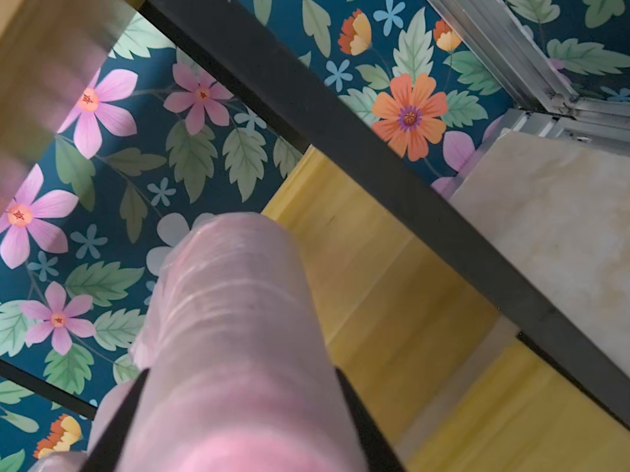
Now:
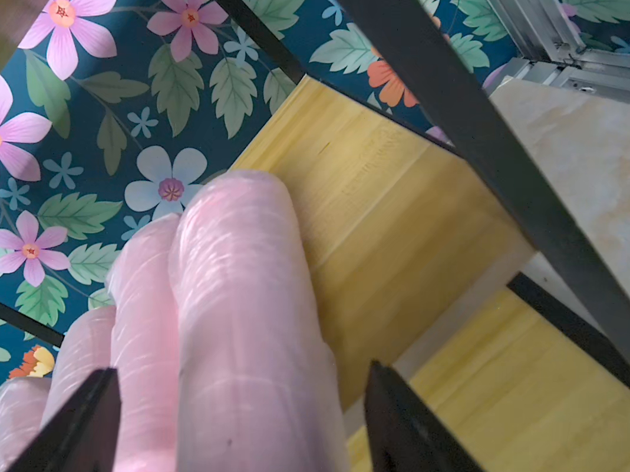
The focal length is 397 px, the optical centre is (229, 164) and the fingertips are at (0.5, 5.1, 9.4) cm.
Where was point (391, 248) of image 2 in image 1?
[394, 323]
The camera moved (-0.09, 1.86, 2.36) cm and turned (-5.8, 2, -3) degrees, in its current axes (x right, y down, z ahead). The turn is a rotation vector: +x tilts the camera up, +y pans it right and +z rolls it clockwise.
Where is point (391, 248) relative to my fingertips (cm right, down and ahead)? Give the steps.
Match in image 1: (394, 323)
Lens distortion: small, but non-square pixels can throw off triangulation
Depth by eye ~ 14.7 cm
Right of the camera ~ 6.0 cm
Down from the camera ~ 2.9 cm
From the fingertips = (right, down, depth) - fingertips = (6.0, 2.9, 14.7) - (0.5, 5.1, 9.4) = (5.5, -2.2, 5.3) cm
Between the fingers? no
